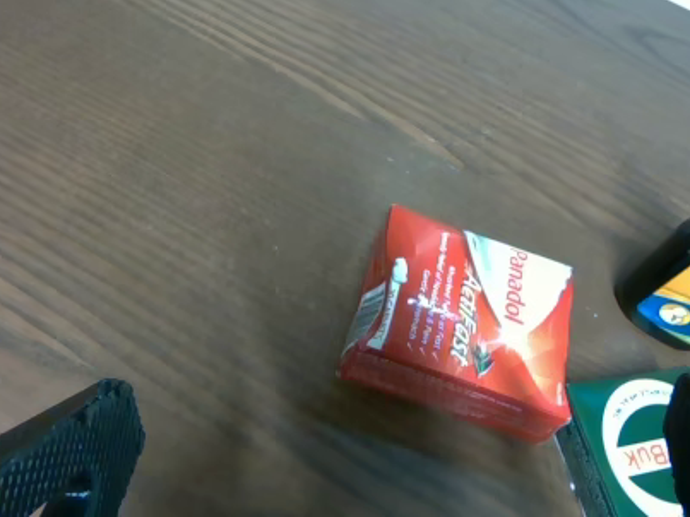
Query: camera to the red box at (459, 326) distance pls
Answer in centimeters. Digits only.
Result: 20.9
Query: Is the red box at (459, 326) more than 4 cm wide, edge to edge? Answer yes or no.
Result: yes
